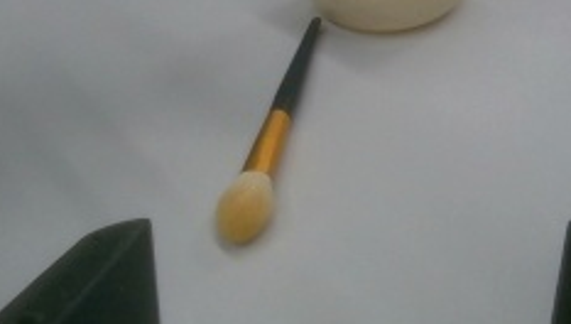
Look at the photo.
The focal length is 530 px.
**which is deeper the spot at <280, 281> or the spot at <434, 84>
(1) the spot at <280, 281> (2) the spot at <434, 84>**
2

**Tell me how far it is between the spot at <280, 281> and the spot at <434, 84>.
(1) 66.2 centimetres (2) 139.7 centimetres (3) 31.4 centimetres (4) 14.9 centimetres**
4

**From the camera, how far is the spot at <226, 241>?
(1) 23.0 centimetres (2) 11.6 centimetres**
1

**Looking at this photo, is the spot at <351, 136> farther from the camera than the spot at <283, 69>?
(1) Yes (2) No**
2

